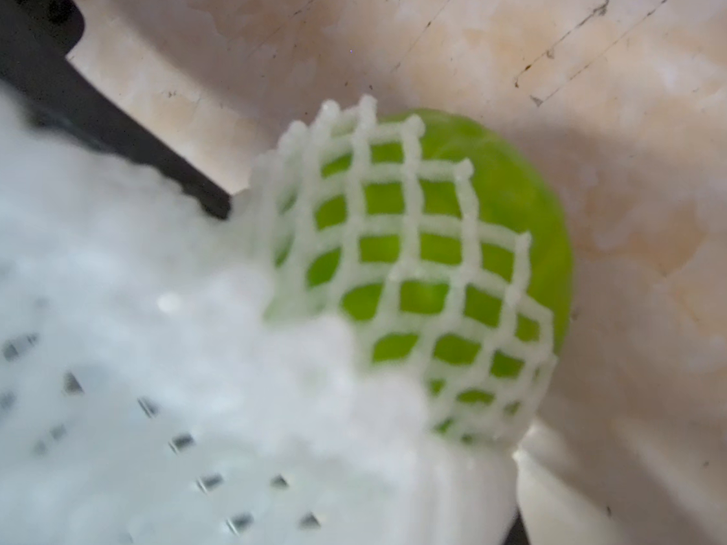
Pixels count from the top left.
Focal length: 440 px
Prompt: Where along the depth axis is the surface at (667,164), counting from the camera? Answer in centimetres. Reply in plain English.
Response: Approximately 10.4 cm.

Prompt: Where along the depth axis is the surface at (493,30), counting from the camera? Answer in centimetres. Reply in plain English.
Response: Approximately 13.3 cm.

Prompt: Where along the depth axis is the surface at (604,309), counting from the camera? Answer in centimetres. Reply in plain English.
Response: Approximately 11.3 cm.

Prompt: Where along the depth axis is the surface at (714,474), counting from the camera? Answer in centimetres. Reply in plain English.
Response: Approximately 9.8 cm.

